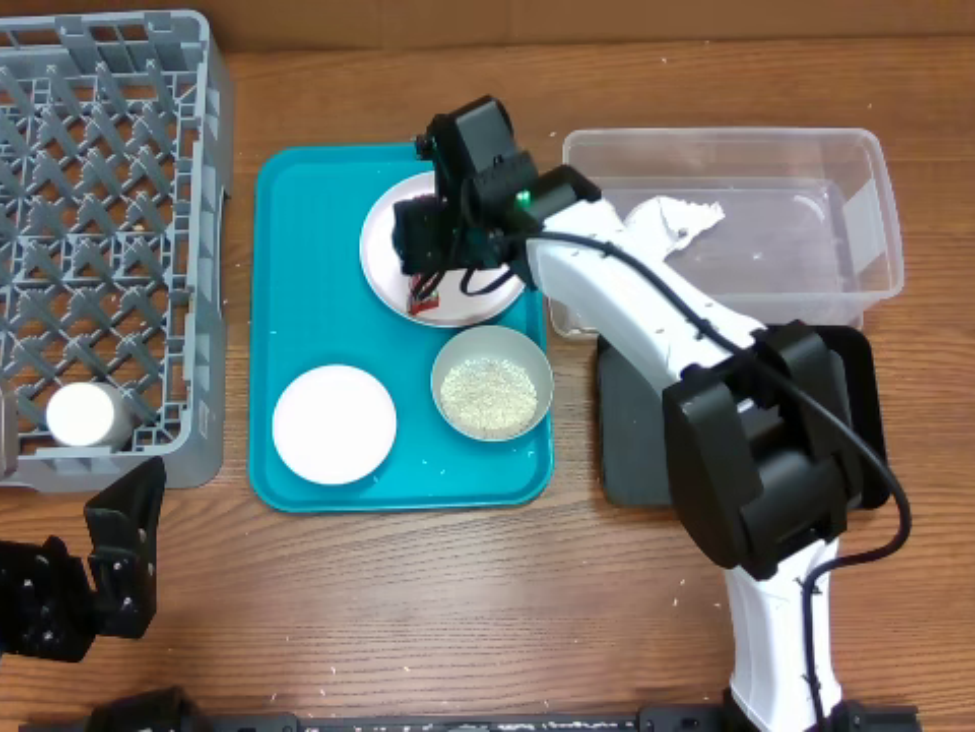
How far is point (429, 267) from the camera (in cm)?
82.5
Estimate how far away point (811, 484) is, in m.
0.53
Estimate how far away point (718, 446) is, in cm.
50.2
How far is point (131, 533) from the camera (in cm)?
39.6
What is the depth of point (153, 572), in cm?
43.1
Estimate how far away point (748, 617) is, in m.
0.60
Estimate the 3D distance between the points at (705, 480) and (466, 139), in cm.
32.4
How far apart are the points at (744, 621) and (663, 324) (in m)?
0.22
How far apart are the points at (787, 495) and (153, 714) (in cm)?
46.8
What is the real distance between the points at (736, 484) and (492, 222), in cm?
26.4
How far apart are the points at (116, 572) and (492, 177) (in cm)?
43.0
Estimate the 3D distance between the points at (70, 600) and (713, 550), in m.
0.36
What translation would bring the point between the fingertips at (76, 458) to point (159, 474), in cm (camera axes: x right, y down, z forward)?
4.9, 0.6, -2.1
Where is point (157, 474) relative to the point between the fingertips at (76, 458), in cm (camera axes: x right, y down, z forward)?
4.9, 0.6, -2.5
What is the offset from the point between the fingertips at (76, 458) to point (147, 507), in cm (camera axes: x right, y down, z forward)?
4.4, 2.1, -2.7
